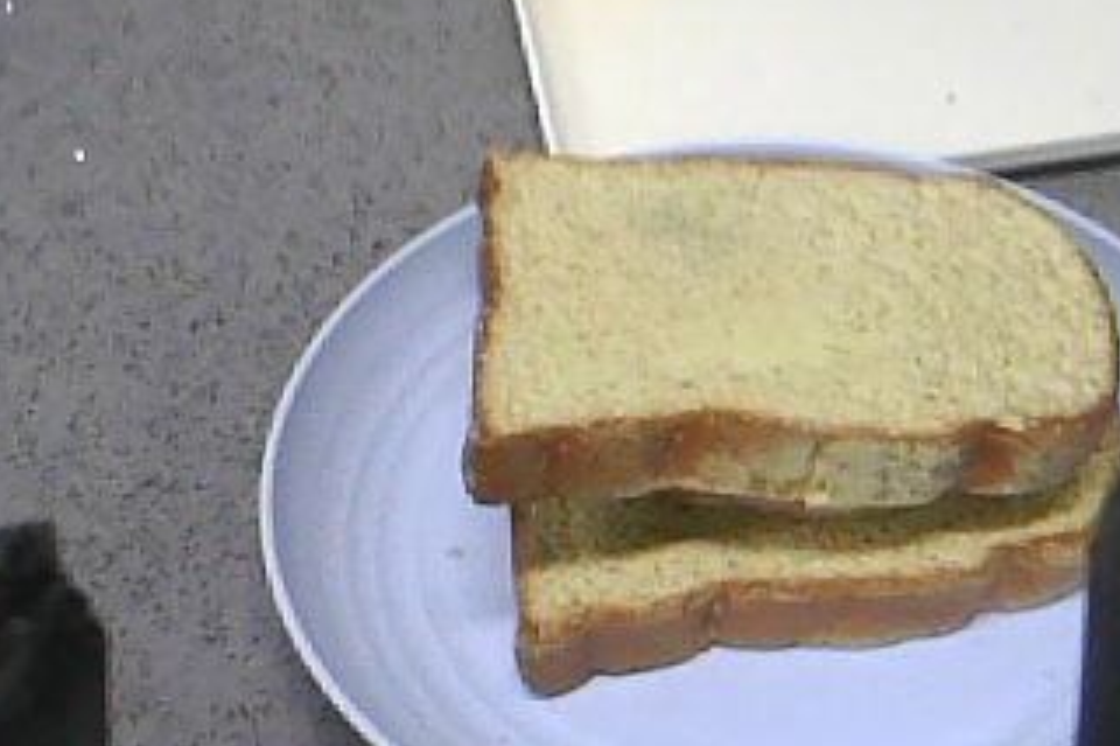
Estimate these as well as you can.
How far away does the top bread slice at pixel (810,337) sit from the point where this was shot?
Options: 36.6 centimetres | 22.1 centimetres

36.6 centimetres

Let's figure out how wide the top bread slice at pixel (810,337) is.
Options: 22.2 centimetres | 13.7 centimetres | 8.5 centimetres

13.7 centimetres

